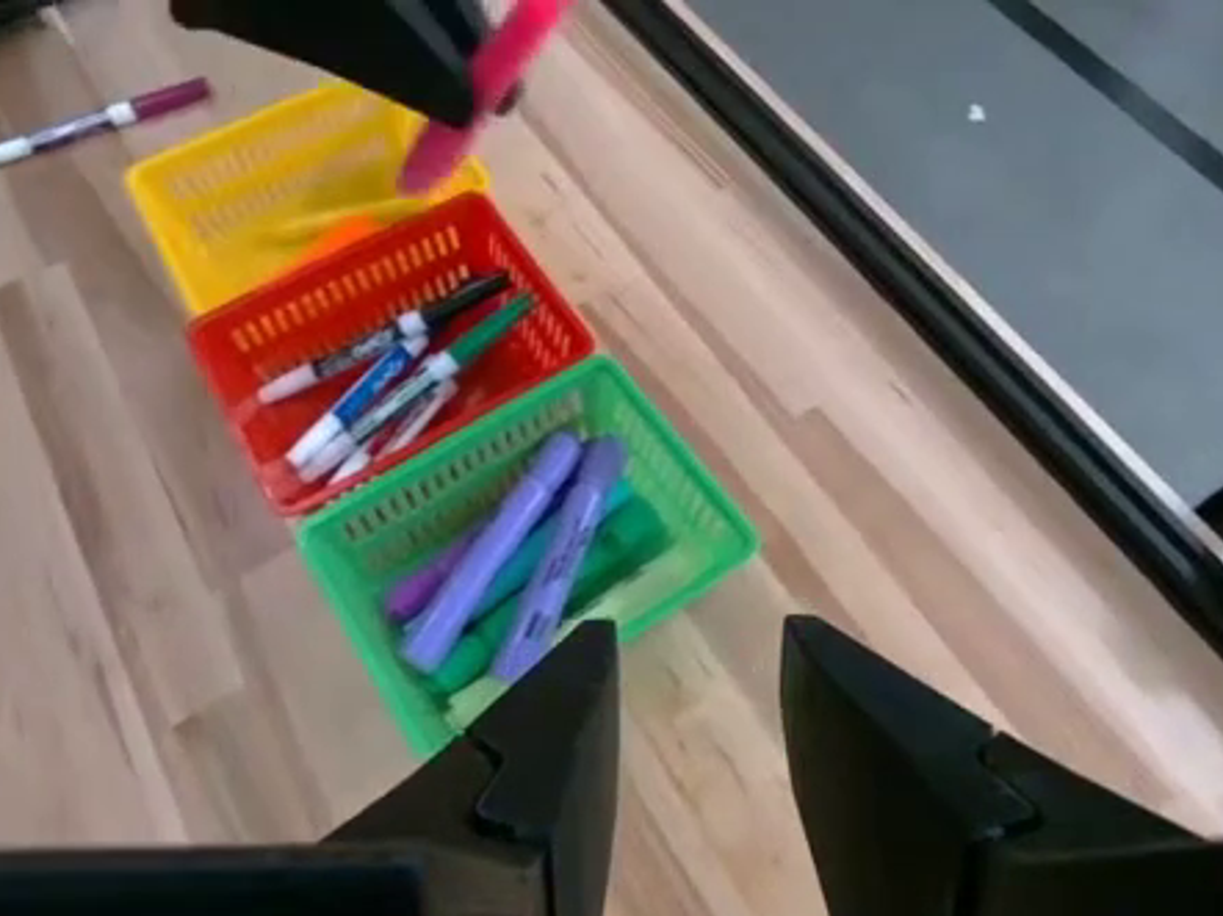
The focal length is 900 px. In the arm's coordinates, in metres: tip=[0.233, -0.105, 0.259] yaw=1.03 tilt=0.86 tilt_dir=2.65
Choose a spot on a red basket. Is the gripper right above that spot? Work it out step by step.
Red basket: pixel (308, 314)
Going straight down, the gripper lands at: (688, 876)
Offset right in the image ≈ -0.173 m
Offset up in the image ≈ 0.244 m
Image right, in the arm's axes = (cos(yaw), sin(yaw)) = (cos(1.03), sin(1.03)) = (0.515, 0.857)
Image up, in the arm's axes = (-sin(yaw), cos(yaw)) = (-0.857, 0.515)
Move = offset right × image right + offset up × image up = -0.173 × (0.515, 0.857) + 0.244 × (-0.857, 0.515) = (-0.298, -0.023) m
New position = tip + move = (0.233, -0.105) + (-0.298, -0.023) = (-0.065, -0.128) m
Distance to move = √((-0.298)² + (-0.023)²) = 0.299 m
Lined up (within 0.02 m)? 0.299 ≥ 0.02, so no
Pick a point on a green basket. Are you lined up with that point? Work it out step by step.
Green basket: pixel (405, 513)
Going straight down, the gripper lands at: (688, 876)
Offset right in the image ≈ -0.117 m
Offset up in the image ≈ 0.140 m
Image right, in the arm's axes = (cos(yaw), sin(yaw)) = (cos(1.03), sin(1.03)) = (0.515, 0.857)
Image up, in the arm's axes = (-sin(yaw), cos(yaw)) = (-0.857, 0.515)
Move = offset right × image right + offset up × image up = -0.117 × (0.515, 0.857) + 0.140 × (-0.857, 0.515) = (-0.180, -0.028) m
New position = tip + move = (0.233, -0.105) + (-0.180, -0.028) = (0.053, -0.133) m
Distance to move = √((-0.180)² + (-0.028)²) = 0.182 m
Lined up (within 0.02 m)? 0.182 ≥ 0.02, so no
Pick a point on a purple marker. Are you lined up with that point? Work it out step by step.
Purple marker: pixel (444, 621)
Going straight down, the gripper lands at: (688, 876)
Offset right in the image ≈ -0.095 m
Offset up in the image ≈ 0.091 m
Image right, in the arm's axes = (cos(yaw), sin(yaw)) = (cos(1.03), sin(1.03)) = (0.515, 0.857)
Image up, in the arm's axes = (-sin(yaw), cos(yaw)) = (-0.857, 0.515)
Move = offset right × image right + offset up × image up = -0.095 × (0.515, 0.857) + 0.091 × (-0.857, 0.515) = (-0.127, -0.035) m
New position = tip + move = (0.233, -0.105) + (-0.127, -0.035) = (0.106, -0.140) m
Distance to move = √((-0.127)² + (-0.035)²) = 0.132 m
Lined up (within 0.02 m)? 0.132 ≥ 0.02, so no
